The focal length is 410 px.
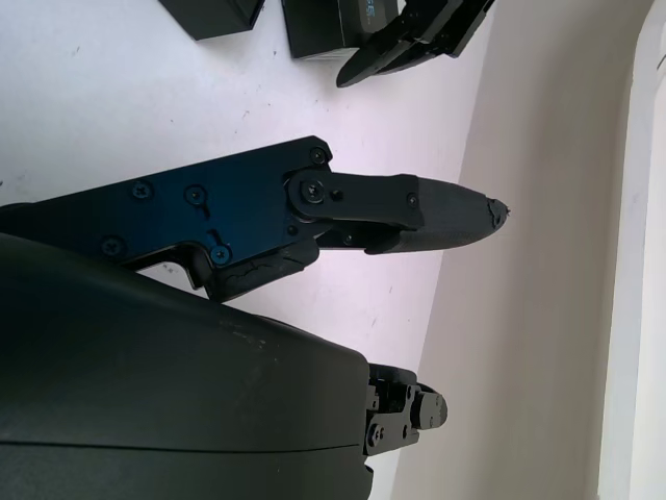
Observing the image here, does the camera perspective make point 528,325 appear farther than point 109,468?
Yes

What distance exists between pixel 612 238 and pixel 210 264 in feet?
2.04

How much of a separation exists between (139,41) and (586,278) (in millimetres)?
587

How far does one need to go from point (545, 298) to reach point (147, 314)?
2.027 feet

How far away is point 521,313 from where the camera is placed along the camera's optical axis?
595 millimetres

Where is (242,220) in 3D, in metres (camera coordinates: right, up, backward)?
(-0.019, 0.006, -0.079)

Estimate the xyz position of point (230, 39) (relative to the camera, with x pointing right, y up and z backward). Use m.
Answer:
(-0.061, 0.116, -0.222)

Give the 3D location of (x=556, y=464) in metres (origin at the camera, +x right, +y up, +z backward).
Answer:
(0.282, -0.280, -0.533)

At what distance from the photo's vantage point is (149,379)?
0.06 metres

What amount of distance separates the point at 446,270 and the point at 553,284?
6.16 inches

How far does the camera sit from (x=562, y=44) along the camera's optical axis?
646mm

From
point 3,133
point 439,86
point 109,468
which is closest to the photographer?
point 109,468

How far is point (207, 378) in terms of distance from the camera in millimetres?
62

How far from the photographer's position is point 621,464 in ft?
1.47

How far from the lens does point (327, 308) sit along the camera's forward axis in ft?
1.23

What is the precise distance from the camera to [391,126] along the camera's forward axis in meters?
0.42

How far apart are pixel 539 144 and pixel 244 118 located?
0.54m

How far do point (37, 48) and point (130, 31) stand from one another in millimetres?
39

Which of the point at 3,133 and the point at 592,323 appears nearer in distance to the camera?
the point at 3,133

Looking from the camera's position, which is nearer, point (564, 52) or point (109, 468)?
point (109, 468)

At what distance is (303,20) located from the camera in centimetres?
25.1

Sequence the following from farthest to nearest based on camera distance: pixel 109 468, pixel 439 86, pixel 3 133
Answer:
pixel 439 86 > pixel 3 133 > pixel 109 468

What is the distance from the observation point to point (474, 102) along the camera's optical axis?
0.68 meters
